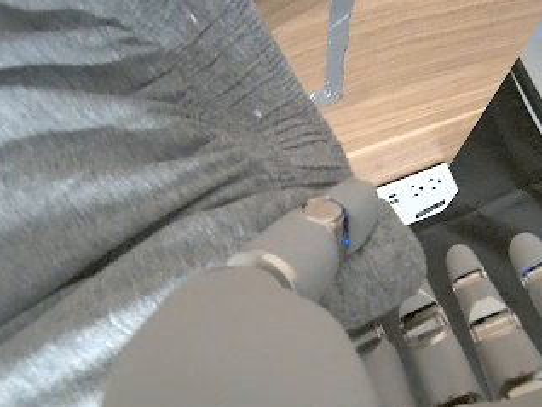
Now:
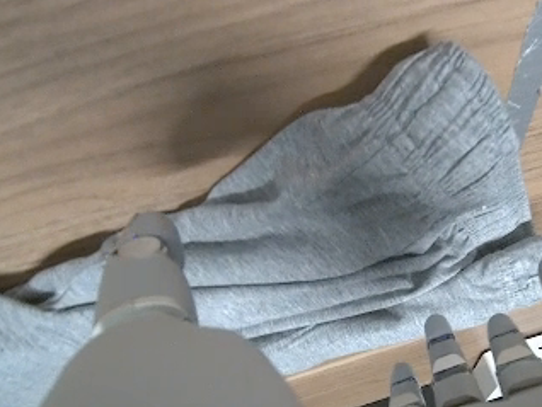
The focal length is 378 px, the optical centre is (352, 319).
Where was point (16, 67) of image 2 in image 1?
out of view
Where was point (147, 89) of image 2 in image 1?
out of view
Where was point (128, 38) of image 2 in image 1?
out of view
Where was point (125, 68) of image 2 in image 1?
out of view
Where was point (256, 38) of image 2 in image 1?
out of view
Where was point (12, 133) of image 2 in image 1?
out of view
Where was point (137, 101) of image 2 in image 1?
out of view
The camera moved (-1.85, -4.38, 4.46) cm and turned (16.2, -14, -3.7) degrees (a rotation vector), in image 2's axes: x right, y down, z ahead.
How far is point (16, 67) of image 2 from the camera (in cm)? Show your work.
In image 1: out of view, so can't triangulate
Depth by eye ≈ 12.6 cm
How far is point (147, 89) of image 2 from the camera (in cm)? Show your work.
In image 1: out of view, so can't triangulate
Depth by eye ≈ 14.1 cm
